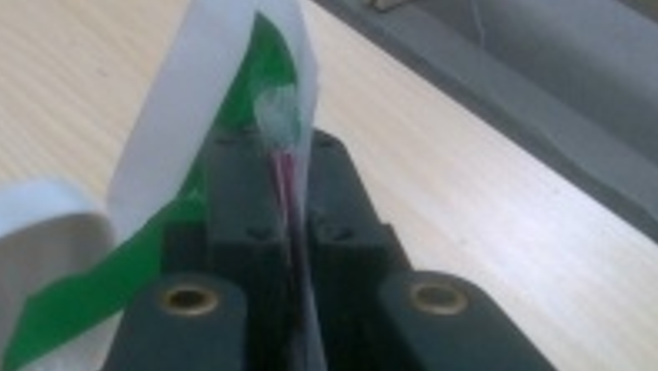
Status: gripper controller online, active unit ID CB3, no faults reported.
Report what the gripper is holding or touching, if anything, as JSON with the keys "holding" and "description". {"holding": true, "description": "a thin, flexible white and green item with a clear patch and a dark red part"}
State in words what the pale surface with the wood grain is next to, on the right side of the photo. The pale wood-grain surface is next to a grey area that runs along its edge.
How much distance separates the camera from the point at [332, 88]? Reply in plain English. Around 508 mm.
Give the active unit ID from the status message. CB3
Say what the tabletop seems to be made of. It seems to be made of light-coloured wood or a wood-look laminate.
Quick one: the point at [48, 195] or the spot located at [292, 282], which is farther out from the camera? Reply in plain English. That would be the point at [48, 195].
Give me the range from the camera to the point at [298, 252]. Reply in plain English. Close to 85 mm.
